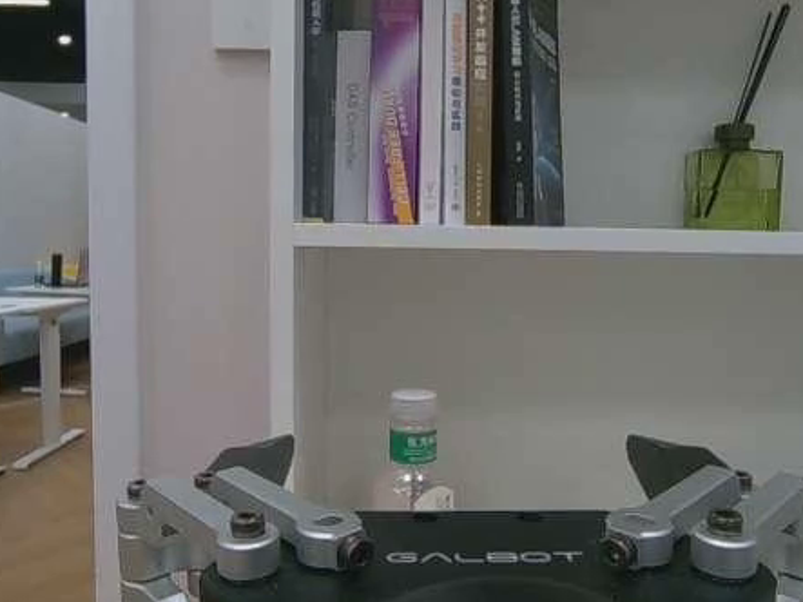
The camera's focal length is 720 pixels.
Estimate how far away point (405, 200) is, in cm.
61.4
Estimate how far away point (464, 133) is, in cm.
59.3
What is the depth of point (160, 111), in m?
0.775
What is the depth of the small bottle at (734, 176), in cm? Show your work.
True size: about 10.0 cm
Edge pixels: (685, 175), (781, 178)
Size in pixels = sqrt((781 - 685)^2 + (178 - 175)^2) = 96 px
Distance from the camera = focal length * true size / size in pixels = 720 * 10.0 / 96 = 75.0 cm
